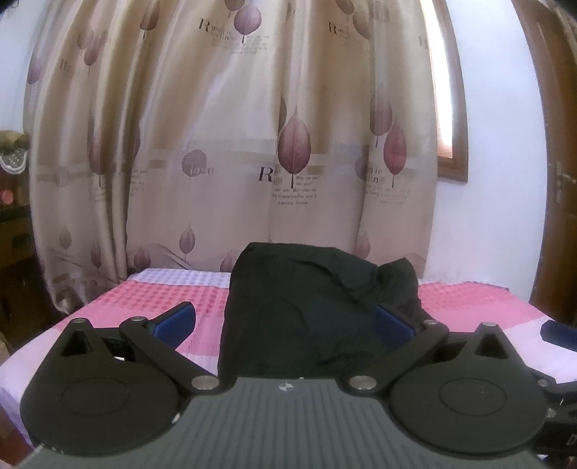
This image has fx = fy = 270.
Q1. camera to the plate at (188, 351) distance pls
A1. Plate not found.

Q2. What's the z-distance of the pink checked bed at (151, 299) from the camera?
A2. Approximately 57.1 cm.

